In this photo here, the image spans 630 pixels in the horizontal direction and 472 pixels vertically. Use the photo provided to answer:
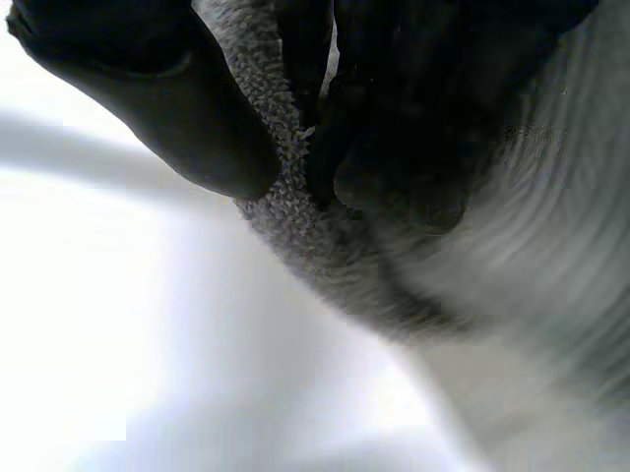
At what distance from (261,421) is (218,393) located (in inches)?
2.03

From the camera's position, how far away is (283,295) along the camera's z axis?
552 mm

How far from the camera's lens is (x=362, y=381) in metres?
0.53

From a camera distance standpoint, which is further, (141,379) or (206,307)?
(206,307)

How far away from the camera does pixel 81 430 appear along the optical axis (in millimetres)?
331

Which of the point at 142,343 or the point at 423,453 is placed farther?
the point at 423,453

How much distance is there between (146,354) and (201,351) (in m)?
0.06

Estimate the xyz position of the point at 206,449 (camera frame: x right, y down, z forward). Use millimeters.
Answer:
(-96, 197, 349)

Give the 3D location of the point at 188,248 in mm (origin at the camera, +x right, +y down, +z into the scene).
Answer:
(-163, 20, 513)

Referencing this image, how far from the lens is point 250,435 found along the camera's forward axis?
373 millimetres

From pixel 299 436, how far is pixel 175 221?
31.8 centimetres

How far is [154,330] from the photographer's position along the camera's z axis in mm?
410

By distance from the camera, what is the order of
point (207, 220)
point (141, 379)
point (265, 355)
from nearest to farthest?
point (141, 379) < point (265, 355) < point (207, 220)

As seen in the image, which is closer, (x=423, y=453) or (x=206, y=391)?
(x=206, y=391)

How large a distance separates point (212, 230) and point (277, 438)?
0.981 feet

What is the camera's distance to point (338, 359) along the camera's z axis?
53.3 centimetres

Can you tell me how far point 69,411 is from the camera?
0.34 metres

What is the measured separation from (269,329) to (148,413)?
17.2cm

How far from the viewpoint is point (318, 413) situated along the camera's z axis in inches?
17.25

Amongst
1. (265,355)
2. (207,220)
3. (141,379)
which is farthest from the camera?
(207,220)

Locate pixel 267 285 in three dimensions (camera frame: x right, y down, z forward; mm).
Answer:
(-63, 75, 551)

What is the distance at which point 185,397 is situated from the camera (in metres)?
0.38

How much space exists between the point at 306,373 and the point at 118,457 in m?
0.22
